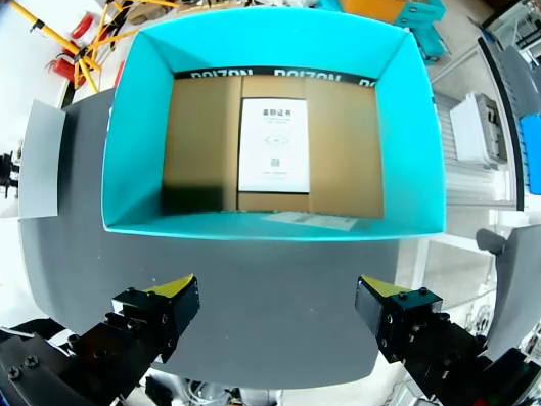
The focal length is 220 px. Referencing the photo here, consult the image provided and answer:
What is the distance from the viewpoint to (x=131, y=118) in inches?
9.32

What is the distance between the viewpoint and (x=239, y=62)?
11.91 inches

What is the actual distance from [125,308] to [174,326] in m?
0.03

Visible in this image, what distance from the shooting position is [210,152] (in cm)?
34.7

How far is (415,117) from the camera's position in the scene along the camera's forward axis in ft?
0.75

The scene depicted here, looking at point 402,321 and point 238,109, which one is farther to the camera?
point 238,109

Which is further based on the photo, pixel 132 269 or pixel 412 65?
pixel 132 269

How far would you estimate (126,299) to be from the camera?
0.07 metres

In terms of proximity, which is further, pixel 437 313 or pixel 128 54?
pixel 128 54

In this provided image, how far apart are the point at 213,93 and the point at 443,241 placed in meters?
0.75

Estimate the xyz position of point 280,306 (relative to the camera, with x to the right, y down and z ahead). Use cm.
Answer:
(1.7, 18.2, 35.0)

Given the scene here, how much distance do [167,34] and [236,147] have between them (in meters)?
0.22

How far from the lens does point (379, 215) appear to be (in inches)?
13.02

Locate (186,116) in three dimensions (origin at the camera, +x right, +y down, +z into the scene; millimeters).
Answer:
(-151, -156, 346)

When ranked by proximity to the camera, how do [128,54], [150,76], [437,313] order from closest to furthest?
1. [437,313]
2. [128,54]
3. [150,76]

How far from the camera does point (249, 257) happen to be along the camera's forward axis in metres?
0.35

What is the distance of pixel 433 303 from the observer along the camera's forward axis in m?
0.06

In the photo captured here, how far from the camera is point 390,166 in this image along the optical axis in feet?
1.02

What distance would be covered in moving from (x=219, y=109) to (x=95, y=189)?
32.3cm

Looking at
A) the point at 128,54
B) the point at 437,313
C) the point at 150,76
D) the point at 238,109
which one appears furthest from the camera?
the point at 238,109

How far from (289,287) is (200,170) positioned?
0.25 m

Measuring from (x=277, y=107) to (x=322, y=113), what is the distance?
7.7 centimetres

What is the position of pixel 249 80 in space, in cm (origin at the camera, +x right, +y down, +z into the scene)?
(-4.0, -21.9, 34.1)
